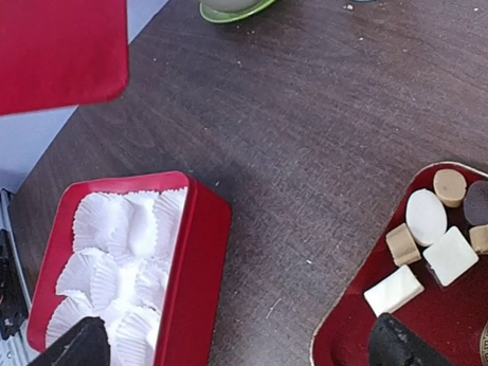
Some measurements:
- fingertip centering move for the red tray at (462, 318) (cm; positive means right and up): (14.3, -8.1)
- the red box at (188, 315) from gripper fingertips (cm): 17.0
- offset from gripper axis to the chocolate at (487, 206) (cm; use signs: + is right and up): (15.9, -2.1)
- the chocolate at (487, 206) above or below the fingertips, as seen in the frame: above
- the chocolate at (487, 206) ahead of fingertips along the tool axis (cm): 9.1
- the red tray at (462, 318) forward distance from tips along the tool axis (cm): 5.5
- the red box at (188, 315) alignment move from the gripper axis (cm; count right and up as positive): (-3.3, -12.5)
